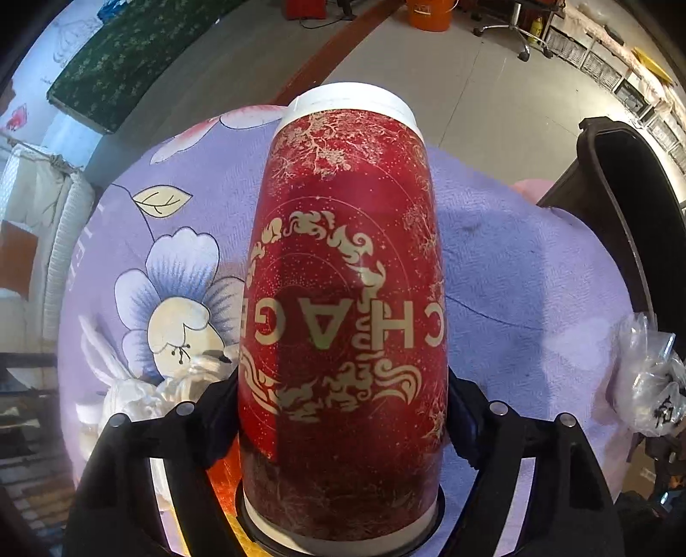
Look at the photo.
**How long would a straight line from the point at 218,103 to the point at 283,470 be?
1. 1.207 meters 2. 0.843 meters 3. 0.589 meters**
1

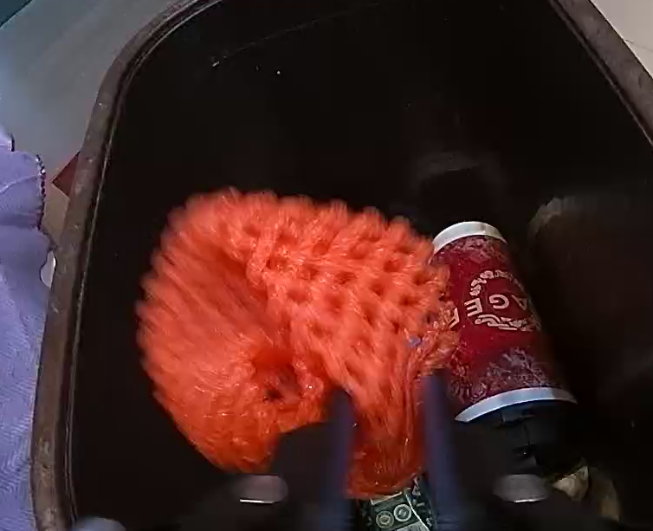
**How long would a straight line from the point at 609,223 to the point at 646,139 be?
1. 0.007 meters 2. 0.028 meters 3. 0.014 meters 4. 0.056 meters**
4

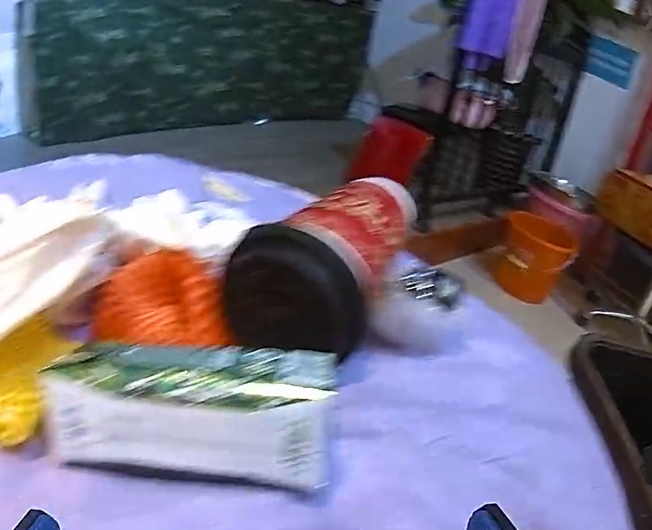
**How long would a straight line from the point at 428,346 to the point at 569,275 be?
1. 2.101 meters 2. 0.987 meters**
1

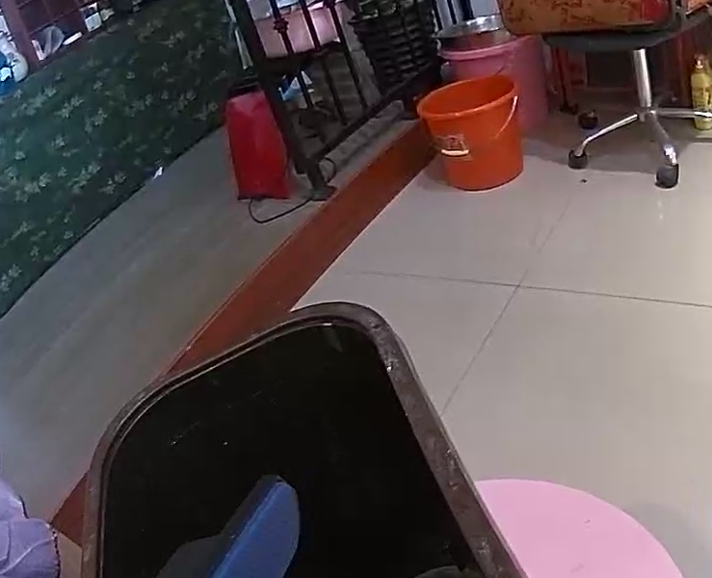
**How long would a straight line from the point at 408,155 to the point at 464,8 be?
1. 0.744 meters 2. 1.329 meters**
1

